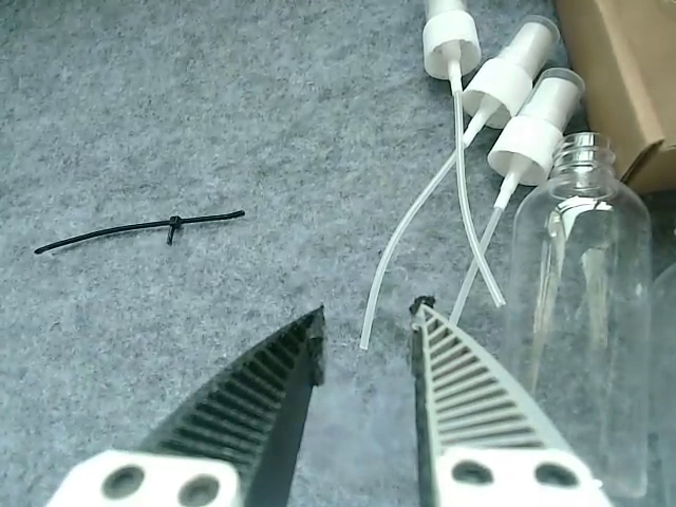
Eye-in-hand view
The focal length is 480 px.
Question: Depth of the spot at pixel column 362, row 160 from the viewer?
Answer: ~0.211 m

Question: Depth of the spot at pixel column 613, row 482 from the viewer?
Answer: ~0.157 m

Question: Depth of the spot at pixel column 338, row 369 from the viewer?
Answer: ~0.189 m

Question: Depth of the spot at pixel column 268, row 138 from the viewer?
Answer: ~0.226 m

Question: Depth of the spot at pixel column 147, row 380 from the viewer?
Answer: ~0.208 m

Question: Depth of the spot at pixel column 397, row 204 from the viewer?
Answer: ~0.201 m

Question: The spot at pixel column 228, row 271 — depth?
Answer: ~0.212 m

